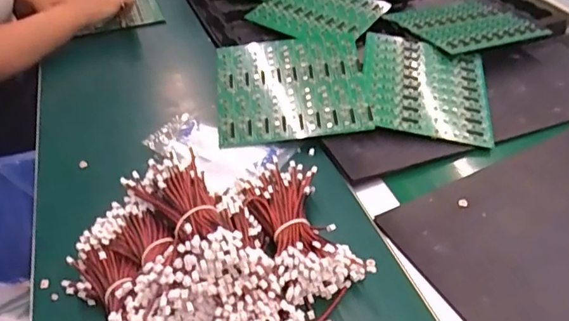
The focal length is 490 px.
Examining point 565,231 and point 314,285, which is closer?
point 314,285

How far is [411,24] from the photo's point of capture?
0.791m

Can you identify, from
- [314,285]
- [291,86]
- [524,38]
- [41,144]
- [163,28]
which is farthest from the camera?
[163,28]

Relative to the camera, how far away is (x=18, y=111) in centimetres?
88.5

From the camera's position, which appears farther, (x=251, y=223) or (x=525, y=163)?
(x=525, y=163)

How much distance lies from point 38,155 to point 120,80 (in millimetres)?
193

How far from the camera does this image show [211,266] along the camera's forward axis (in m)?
0.392

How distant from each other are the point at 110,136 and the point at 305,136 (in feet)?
1.234

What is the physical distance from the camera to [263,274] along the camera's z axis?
0.419m

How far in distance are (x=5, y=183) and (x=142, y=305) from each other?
57.2cm

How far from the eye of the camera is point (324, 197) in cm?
54.5

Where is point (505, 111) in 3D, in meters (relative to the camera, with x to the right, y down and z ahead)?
(0.300, -0.066, 0.663)

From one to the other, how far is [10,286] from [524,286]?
2.900 ft

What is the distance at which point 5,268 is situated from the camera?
3.075ft

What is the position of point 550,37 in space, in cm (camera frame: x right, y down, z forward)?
(43.7, -20.1, 80.3)

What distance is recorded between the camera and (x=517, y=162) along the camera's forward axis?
23.38 inches

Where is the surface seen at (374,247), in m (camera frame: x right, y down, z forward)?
(0.092, 0.089, 0.503)

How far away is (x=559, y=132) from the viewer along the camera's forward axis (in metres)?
0.629

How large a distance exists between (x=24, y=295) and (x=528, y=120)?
0.906m

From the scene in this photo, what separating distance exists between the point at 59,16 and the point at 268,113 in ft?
1.417

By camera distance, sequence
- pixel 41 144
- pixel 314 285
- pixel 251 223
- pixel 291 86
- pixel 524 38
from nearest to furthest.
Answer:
pixel 314 285, pixel 251 223, pixel 291 86, pixel 524 38, pixel 41 144

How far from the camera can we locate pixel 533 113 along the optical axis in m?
0.662
